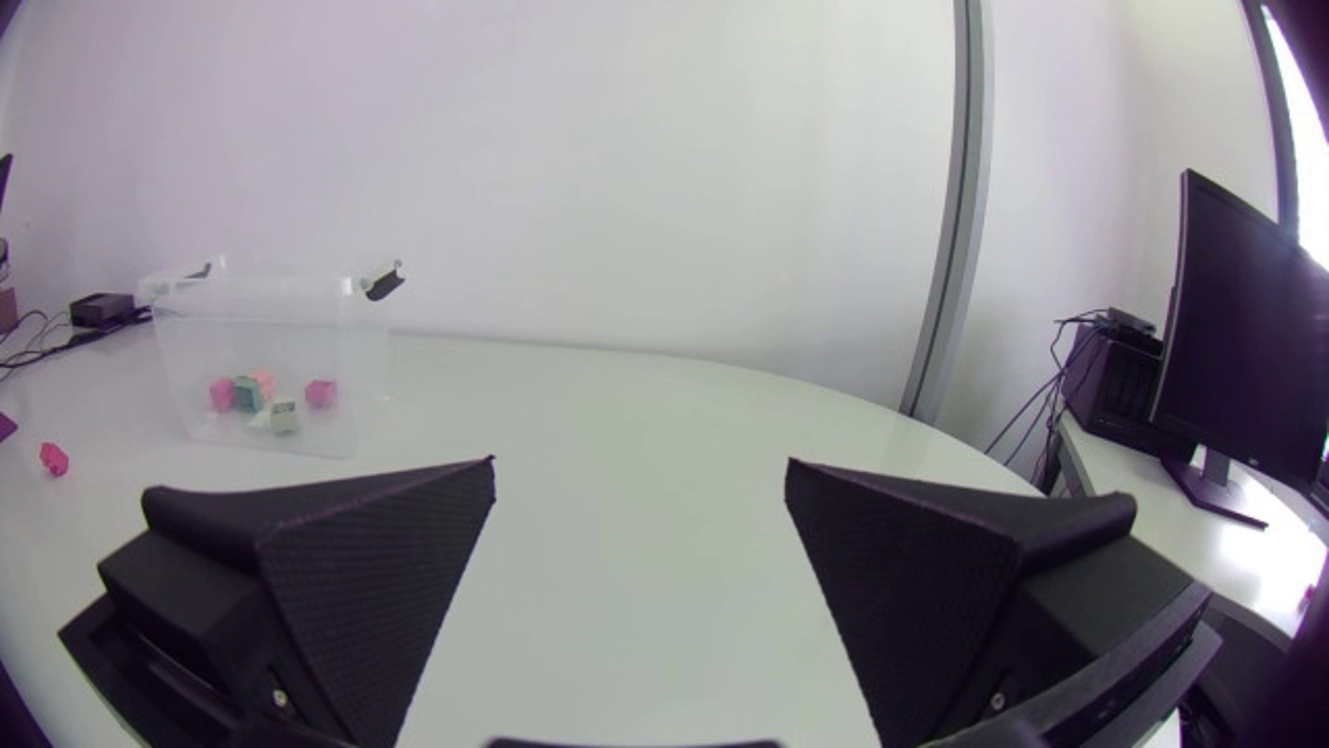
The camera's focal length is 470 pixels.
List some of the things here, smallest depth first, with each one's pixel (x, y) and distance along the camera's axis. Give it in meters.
teal block: [248, 395], 0.331 m
pink block: [318, 393], 0.354 m

